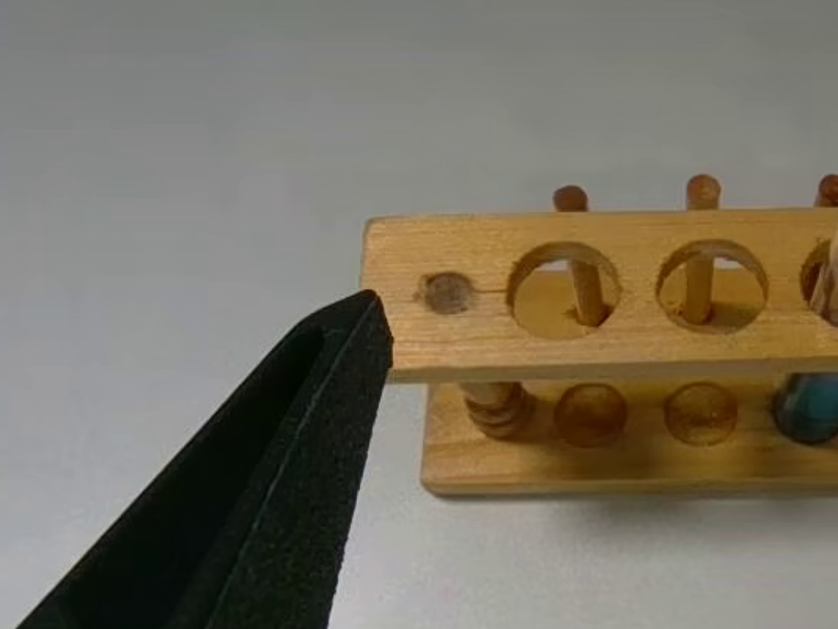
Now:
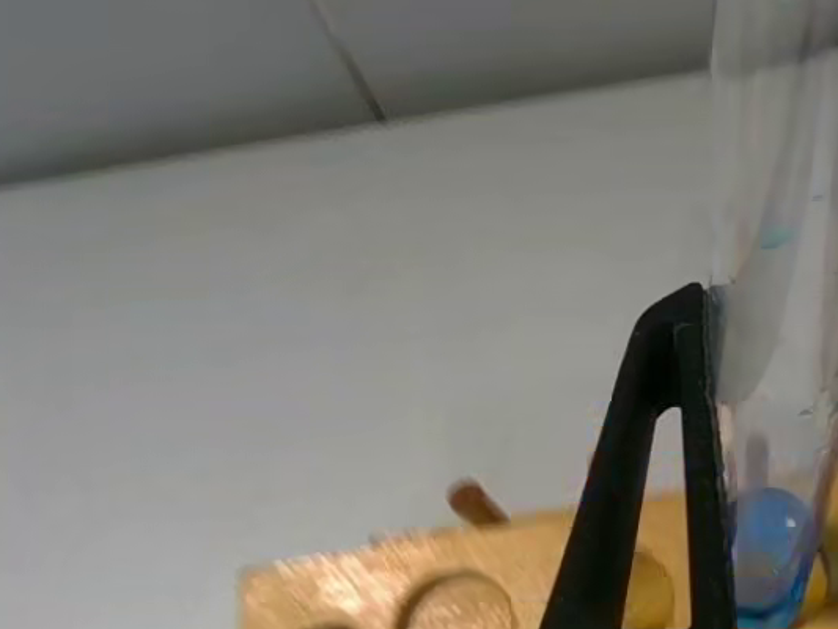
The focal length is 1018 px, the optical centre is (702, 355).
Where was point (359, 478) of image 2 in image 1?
hidden
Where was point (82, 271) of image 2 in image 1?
[158, 12]
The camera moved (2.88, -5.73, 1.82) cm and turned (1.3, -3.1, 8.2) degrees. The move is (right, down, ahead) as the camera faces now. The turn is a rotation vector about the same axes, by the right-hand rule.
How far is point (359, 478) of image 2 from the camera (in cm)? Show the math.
Match in image 1: hidden, so can't triangulate
Estimated depth ~ 30.8 cm
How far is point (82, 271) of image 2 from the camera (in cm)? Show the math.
Match in image 1: (158, 12)
Lens distortion: small
With the camera's turn undone = (158, 12) rotated by (-1.3, 3.1, -8.2) degrees = (190, 121)
Parallax in y = 121 - 271 = -150 px
Pixels from centre = 121 - 355 = -234 px
Depth = (focal length * move down - pixels from centre * move ahead) / parallax = (1018 * (-5.73) - (-234) * 1.82) / (-150) = (-5833.14 - (-425.88)) / (-150) = -5407.26 / (-150) = 36.0 cm
